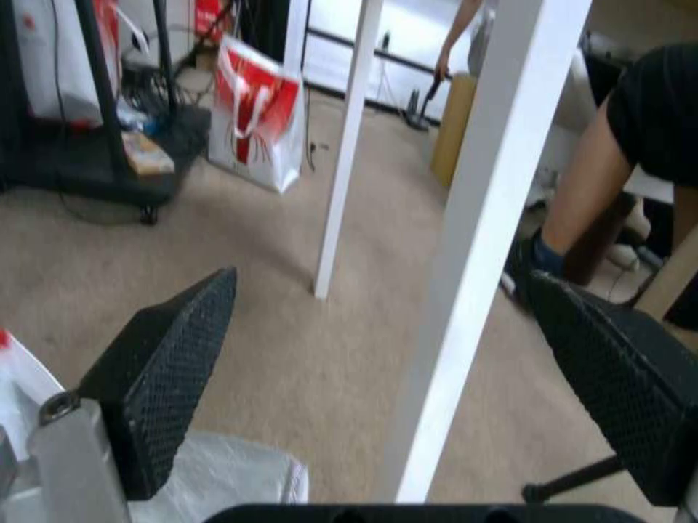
The front-to-back separation from the point at column 449, row 352 back to the point at column 501, row 301 is 83.4 cm.
The distance separating the point at column 501, row 301 and the point at column 272, row 43 is roughly 217.9 cm.
From the camera's viewpoint, the closer of the point at column 387, row 293 and the point at column 330, row 102 is the point at column 387, row 293.
In the real scene, the point at column 86, row 164 and the point at column 449, row 352 are separated by 98.9 cm, point to point.
